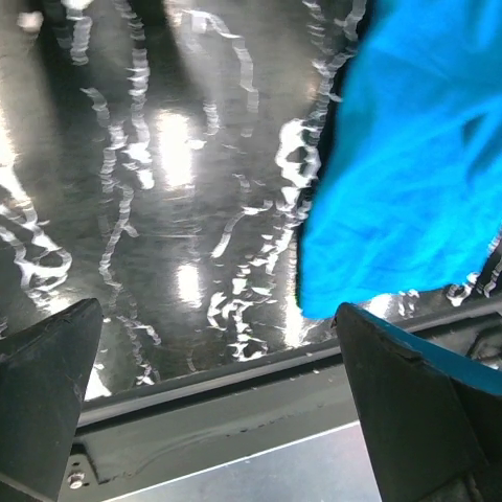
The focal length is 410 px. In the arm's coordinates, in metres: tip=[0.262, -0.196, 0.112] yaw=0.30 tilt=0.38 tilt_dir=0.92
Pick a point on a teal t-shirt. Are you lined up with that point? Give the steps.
Teal t-shirt: at (423, 157)
Where the gripper would land: (165, 184)
Gap right in the image ≈ 0.160 m
Gap up in the image ≈ 0.003 m
Image right, in the arm's axes = (cos(yaw), sin(yaw)) = (cos(0.30), sin(0.30)) = (0.955, 0.296)
Image up, in the arm's axes = (-sin(yaw), cos(yaw)) = (-0.296, 0.955)
Move = gap right × image right + gap up × image up = 0.160 × (0.955, 0.296) + 0.003 × (-0.296, 0.955) = (0.152, 0.050) m
Goal = tip + move = (0.262, -0.196) + (0.152, 0.050) = (0.414, -0.146) m
Length of the move = √(0.152² + 0.050²) = 0.160 m
Lined up (within 0.02 m)? 0.160 ≥ 0.02, so no
